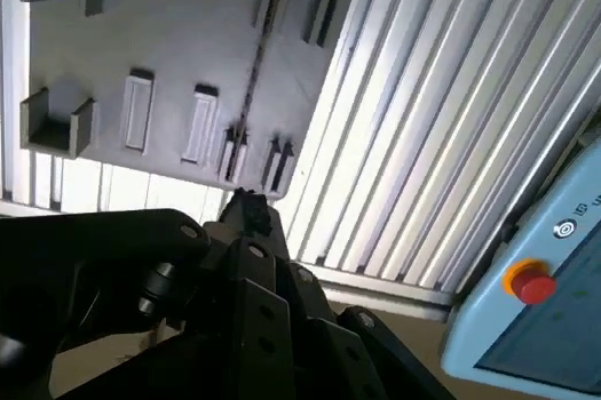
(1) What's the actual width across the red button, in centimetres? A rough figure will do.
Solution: 3 cm
